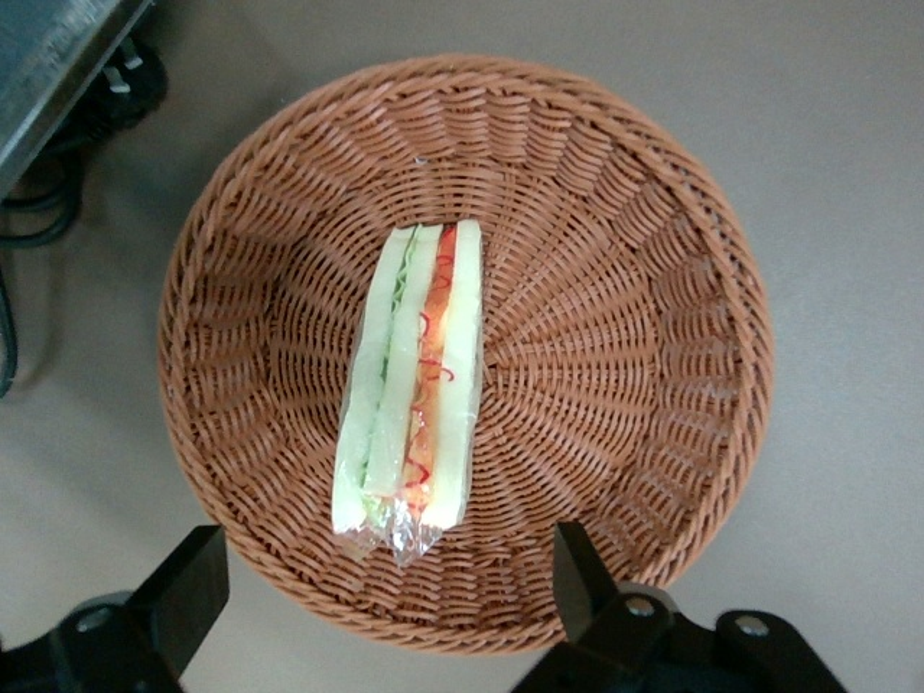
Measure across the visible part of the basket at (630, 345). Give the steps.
True size: about 29.3 cm
Edges: (195, 490), (731, 212)
Size in pixels = sqrt((731 - 195)^2 + (490 - 212)^2) = 604 px
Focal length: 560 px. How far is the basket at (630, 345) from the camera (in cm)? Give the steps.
Distance = focal length * true size / size in pixels = 560 * 29.3 / 604 = 27.2 cm
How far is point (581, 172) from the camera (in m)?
0.268
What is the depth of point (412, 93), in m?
0.246
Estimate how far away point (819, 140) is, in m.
0.281
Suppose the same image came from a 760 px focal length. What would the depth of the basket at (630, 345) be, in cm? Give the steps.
Distance = focal length * true size / size in pixels = 760 * 29.3 / 604 = 36.9 cm
